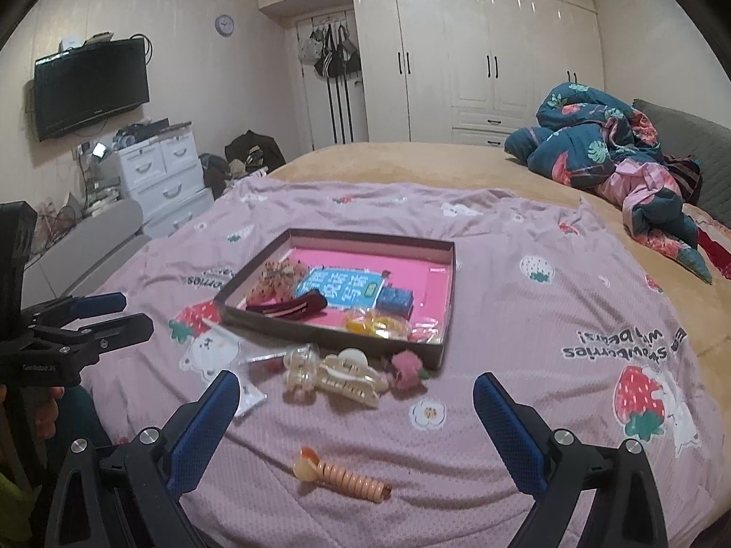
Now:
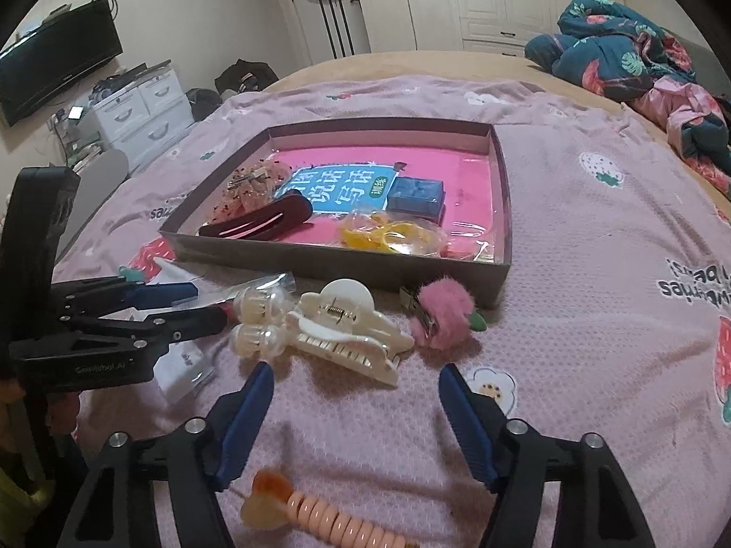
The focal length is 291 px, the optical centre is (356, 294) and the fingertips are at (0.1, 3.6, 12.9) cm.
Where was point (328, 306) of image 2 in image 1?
[342, 362]
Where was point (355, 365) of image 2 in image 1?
[355, 396]
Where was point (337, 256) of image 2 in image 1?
[344, 336]
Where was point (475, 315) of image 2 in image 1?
[422, 370]
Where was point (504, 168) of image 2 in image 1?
[454, 281]
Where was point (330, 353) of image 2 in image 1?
[341, 389]
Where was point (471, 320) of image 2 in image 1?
[419, 373]
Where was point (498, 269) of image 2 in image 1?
[438, 347]
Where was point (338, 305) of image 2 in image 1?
[348, 362]
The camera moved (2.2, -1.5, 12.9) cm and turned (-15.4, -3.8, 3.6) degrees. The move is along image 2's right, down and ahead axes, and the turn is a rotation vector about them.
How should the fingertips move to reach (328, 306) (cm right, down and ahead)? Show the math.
Match in image 1: (342, 362)
Lens distortion: small
With the camera's turn undone = (342, 362) rotated by (15.4, 3.8, -3.6) degrees = (363, 283)
Disparity in x = 363 − 328 = 35 px
Pixels from centre = 363 − 356 = 7 px
Depth = (focal length × move right − pixels from centre × move ahead) / disparity = (291 × 2.2 − 7 × 12.9) / 35 = (640.2 − 90.3) / 35 = 549.9 / 35 = 15.7 cm
Right of the camera = (x − centre x) × depth / focal length = (328 − 356) × 15.7 / 291 = -1.5 cm
Down from the camera = (y − centre y) × depth / focal length = (306 − 294) × 15.7 / 291 = 0.6 cm
From the fingertips = (right, down, depth) − fingertips = (-1.5, 0.6, 15.7) − (0.1, 3.6, 12.9) = (-1.6, -3.0, 2.8) cm
If I closed now, would that point be between the fingertips? no
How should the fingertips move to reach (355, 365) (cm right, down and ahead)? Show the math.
Match in image 1: (355, 396)
Lens distortion: too large to triangulate
Estimated depth ≈ 14.0 cm
Right of the camera = (x − centre x) × depth / focal length = (355 − 356) × 14.0 / 291 = 0.0 cm
Down from the camera = (y − centre y) × depth / focal length = (365 − 294) × 14.0 / 291 = 3.4 cm
From the fingertips = (right, down, depth) − fingertips = (0.0, 3.4, 14.0) − (0.1, 3.6, 12.9) = (-0.1, -0.2, 1.1) cm
If I closed now, would that point be between the fingertips? maybe
